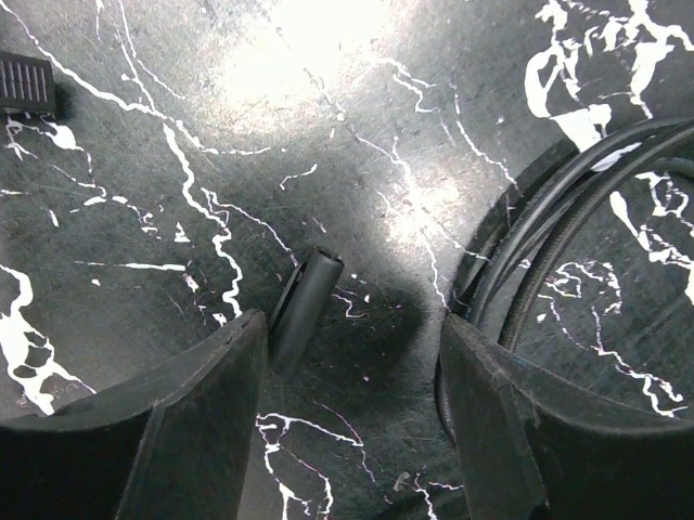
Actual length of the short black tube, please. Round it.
4 centimeters
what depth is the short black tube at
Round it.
15 centimeters
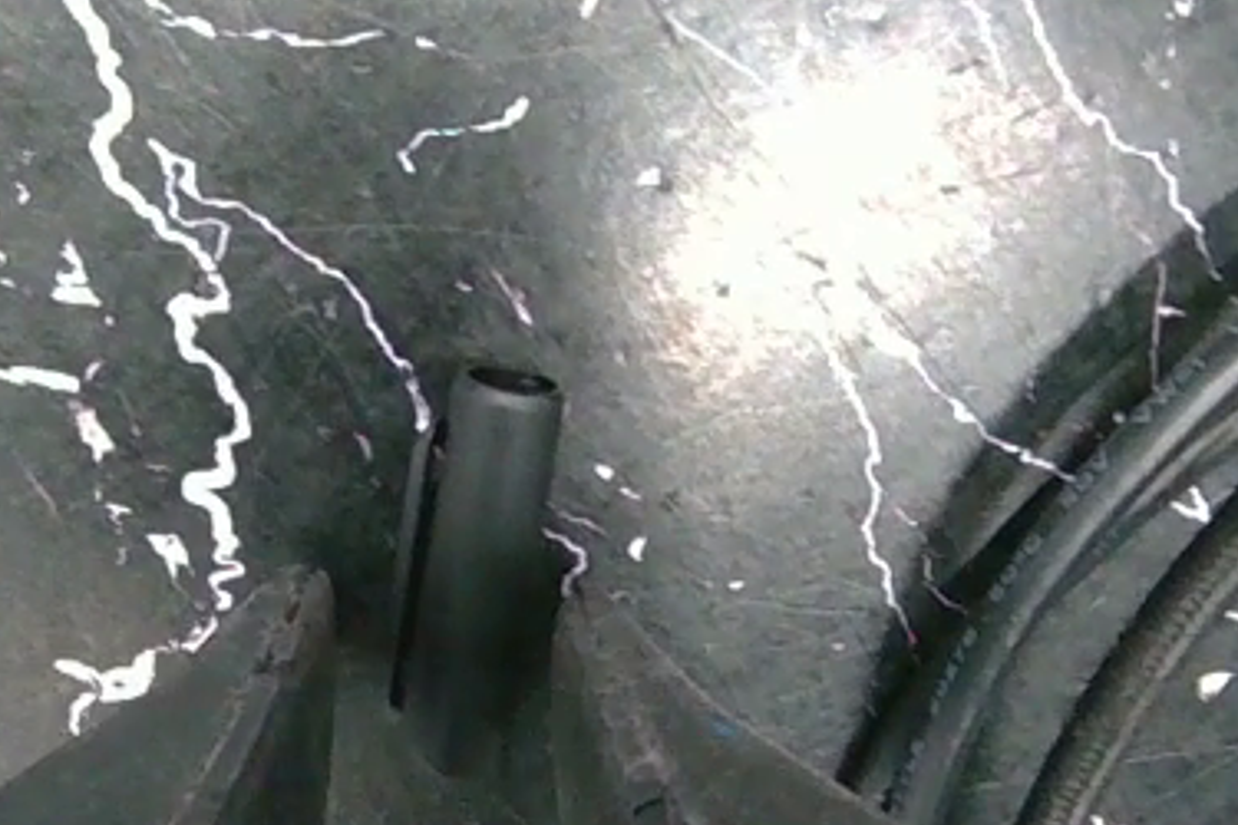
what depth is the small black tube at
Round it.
14 centimeters
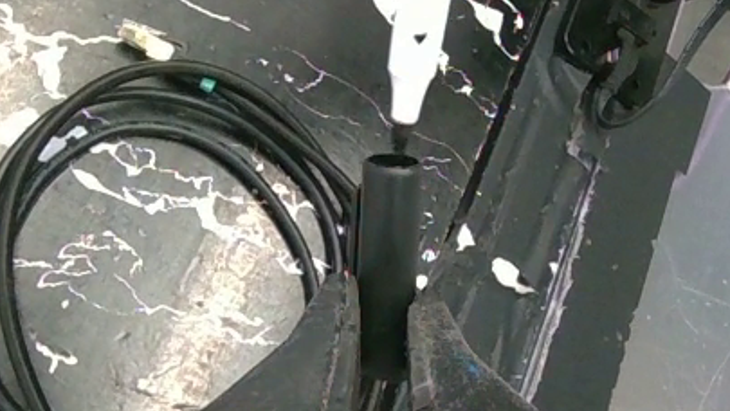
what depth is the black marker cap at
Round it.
14 centimeters
